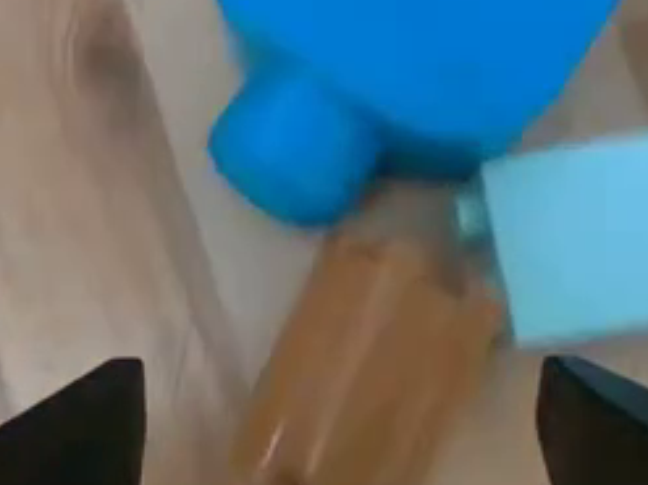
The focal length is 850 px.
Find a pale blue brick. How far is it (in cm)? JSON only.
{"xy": [604, 234], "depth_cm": 14.0}
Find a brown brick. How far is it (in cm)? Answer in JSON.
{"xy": [355, 381], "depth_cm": 12.6}
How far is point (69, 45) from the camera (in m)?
0.17
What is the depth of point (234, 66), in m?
0.17
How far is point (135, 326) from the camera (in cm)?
15.9
